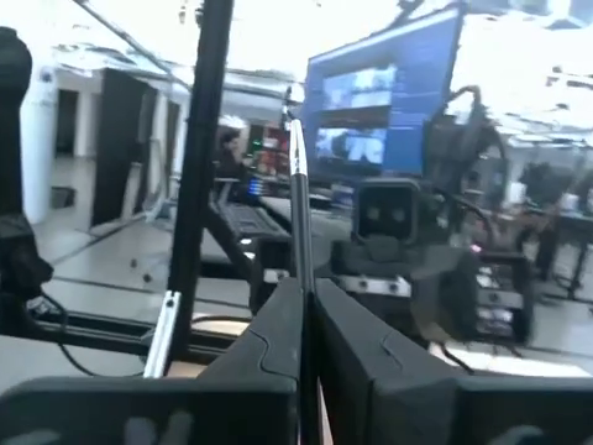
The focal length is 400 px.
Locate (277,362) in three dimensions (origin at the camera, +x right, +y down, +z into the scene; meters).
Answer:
(-0.003, 0.022, 0.063)

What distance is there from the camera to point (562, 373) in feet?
2.436

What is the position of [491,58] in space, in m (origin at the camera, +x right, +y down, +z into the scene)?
(1.931, -1.632, 4.128)

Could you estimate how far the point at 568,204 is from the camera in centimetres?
427.4

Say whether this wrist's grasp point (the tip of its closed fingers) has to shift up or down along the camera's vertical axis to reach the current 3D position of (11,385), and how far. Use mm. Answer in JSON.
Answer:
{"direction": "down", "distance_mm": 686}

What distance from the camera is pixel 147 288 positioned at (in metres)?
2.902

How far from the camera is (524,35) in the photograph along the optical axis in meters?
4.047

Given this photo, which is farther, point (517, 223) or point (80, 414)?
point (517, 223)

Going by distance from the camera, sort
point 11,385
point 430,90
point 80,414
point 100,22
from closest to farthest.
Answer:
1. point 80,414
2. point 430,90
3. point 11,385
4. point 100,22

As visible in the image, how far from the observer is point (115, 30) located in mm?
4233

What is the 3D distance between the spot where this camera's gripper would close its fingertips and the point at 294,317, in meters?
0.028

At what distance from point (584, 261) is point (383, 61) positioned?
439.8 cm

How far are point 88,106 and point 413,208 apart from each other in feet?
16.436

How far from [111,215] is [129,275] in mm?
1398

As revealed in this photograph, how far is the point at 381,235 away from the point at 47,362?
2093mm

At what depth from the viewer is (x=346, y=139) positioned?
3.868 ft

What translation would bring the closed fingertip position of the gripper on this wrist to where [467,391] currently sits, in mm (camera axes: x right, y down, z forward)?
(13, -4, -72)

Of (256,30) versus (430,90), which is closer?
(430,90)

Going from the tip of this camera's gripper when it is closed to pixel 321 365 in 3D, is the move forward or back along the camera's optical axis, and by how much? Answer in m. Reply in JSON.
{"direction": "back", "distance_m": 0.019}

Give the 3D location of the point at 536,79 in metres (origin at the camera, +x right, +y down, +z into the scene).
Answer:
(2.384, -1.422, 4.152)

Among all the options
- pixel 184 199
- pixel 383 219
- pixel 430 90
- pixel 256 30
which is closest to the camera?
pixel 383 219

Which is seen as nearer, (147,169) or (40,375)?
(40,375)

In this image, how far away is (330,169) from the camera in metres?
1.252

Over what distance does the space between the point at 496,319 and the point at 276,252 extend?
0.490 ft

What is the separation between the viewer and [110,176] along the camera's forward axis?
4057 mm

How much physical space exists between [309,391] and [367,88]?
1095mm

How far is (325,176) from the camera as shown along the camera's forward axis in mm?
1274
